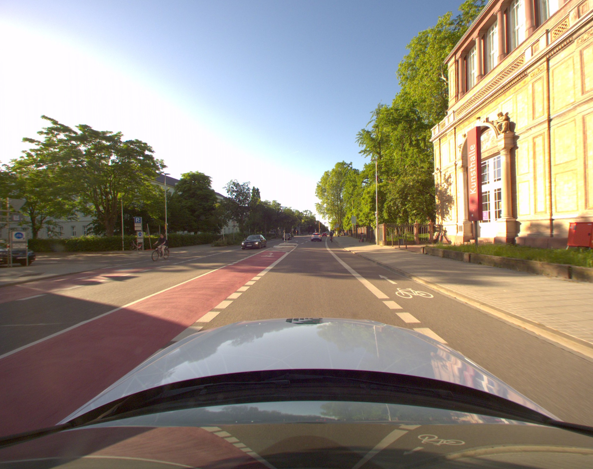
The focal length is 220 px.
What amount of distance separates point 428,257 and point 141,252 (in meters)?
25.0

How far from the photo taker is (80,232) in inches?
1720

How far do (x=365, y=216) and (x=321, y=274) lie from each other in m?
18.4

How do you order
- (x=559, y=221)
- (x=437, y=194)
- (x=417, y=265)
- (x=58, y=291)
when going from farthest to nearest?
(x=437, y=194) > (x=559, y=221) > (x=417, y=265) > (x=58, y=291)

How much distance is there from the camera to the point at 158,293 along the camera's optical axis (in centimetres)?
576

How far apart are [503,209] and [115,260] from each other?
84.0 feet

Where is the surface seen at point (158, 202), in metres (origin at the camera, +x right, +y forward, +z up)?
(-16.97, 28.03, 3.90)

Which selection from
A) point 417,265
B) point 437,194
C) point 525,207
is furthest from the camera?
point 437,194

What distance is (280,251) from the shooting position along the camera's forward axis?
59.9 feet

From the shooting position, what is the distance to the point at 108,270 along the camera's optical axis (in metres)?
10.7

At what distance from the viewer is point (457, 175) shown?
686 inches

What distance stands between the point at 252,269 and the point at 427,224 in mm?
17521

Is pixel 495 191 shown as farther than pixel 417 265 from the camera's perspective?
Yes

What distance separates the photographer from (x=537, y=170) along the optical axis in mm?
11084

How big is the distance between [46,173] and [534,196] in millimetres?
41352

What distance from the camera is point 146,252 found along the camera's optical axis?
23.6 metres

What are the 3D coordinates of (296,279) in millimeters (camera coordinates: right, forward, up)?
(10, 7207, -1421)

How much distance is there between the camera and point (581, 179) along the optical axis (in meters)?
9.22

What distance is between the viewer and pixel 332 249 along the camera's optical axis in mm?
19880

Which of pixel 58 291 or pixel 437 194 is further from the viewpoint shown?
pixel 437 194

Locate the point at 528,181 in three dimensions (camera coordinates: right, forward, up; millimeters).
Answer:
(12361, 11674, 2774)

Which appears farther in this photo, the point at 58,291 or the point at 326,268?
the point at 326,268

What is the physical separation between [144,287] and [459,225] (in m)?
19.5
